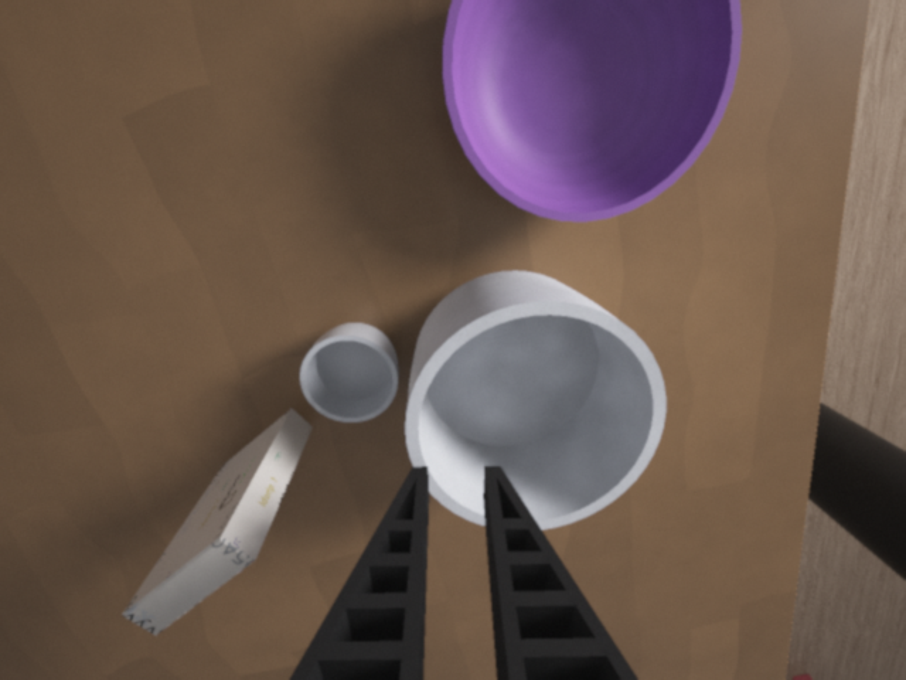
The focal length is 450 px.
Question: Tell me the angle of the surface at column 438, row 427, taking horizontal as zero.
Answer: About 86°.

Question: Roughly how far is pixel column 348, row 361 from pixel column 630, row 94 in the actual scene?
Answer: About 6 in.

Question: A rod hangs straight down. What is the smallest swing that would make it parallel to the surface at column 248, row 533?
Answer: About 0°.

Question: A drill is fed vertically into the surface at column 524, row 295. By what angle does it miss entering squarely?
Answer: About 89°.

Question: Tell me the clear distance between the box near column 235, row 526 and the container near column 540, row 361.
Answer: About 2 in.

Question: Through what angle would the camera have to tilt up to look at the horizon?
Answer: About 69°.

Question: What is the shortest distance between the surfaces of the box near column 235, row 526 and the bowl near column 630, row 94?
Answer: About 5 in.

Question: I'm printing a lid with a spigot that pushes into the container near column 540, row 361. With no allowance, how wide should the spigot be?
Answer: About 3 in.

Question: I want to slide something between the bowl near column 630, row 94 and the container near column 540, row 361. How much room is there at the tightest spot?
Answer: About 1 in.

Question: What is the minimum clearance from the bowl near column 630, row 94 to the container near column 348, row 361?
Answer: About 3 in.

